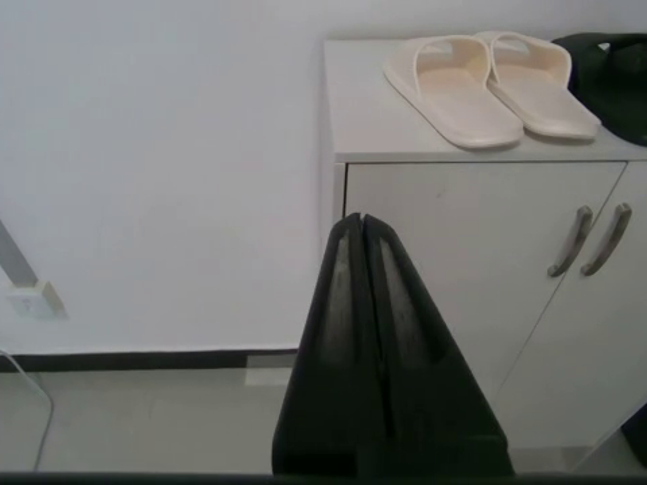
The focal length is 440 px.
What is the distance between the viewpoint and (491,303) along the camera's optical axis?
1.476 ft

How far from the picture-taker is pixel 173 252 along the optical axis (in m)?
0.719

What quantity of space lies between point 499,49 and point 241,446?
778 mm

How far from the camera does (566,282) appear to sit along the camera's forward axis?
0.435 metres

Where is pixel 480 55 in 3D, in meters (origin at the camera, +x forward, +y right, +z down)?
(0.381, 0.135, -0.161)

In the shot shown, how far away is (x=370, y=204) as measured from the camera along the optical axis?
0.348m

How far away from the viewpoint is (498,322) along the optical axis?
47.3 centimetres

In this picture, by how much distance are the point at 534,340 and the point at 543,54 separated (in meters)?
0.304

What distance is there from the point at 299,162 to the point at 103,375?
25.63 inches

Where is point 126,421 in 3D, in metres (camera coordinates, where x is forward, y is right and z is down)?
(0.855, -0.387, 0.349)

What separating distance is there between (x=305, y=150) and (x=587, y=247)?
35.9 centimetres

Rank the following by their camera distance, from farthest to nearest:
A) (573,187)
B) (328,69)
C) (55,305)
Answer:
(55,305) > (328,69) > (573,187)

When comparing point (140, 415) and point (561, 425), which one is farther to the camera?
point (140, 415)

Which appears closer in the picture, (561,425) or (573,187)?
(573,187)

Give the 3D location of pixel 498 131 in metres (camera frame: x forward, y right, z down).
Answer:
(0.318, 0.126, -0.080)

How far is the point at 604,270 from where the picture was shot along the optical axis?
425mm

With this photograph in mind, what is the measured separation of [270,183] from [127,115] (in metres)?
0.204

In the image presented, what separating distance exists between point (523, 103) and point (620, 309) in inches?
10.68

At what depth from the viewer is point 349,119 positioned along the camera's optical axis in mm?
356

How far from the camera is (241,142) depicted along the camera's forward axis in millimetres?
593

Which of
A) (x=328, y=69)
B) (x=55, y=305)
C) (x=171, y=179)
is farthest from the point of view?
(x=55, y=305)

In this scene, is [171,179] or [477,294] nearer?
[477,294]

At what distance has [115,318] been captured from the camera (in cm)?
82.3
